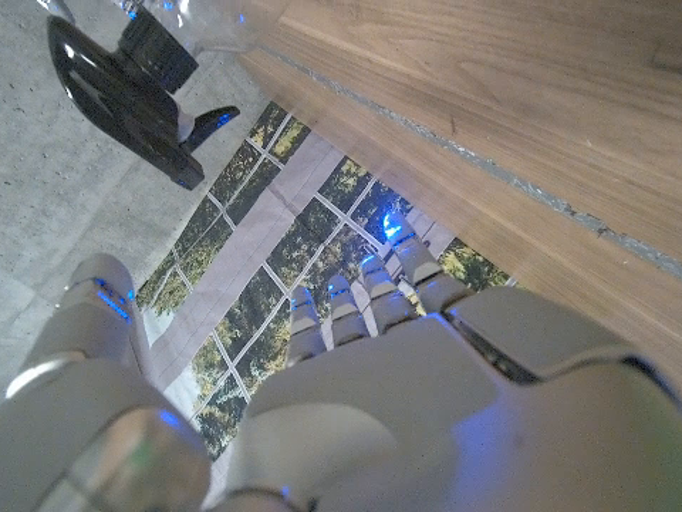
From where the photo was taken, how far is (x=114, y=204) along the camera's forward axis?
855 millimetres

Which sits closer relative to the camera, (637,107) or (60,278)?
(637,107)

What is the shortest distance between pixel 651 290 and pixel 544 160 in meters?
0.131

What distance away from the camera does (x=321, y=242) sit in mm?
689

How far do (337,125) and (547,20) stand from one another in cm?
46.1

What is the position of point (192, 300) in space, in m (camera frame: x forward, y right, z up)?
(0.833, -0.389, -0.109)

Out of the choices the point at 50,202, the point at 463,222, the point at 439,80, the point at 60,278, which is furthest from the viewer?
the point at 60,278

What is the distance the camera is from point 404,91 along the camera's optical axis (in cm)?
30.3

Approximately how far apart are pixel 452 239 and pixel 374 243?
0.147 metres

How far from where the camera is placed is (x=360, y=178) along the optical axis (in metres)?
0.697

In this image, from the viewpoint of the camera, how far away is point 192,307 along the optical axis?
82.3 cm

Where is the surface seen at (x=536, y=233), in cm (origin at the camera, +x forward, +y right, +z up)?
(31.8, 19.5, 2.0)

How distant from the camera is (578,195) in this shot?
8.85 inches

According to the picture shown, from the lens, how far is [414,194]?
554 millimetres

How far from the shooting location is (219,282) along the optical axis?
2.642 feet

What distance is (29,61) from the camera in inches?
24.99

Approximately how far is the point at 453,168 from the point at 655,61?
0.720 feet

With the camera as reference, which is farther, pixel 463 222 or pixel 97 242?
pixel 97 242

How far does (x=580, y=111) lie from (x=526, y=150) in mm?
59

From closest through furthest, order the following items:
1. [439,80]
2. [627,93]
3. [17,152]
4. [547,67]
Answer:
[627,93], [547,67], [439,80], [17,152]

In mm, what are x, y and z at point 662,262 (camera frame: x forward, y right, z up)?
(212, 215, -4)

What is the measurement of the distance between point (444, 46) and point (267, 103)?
33.37 inches

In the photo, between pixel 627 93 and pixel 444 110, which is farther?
pixel 444 110
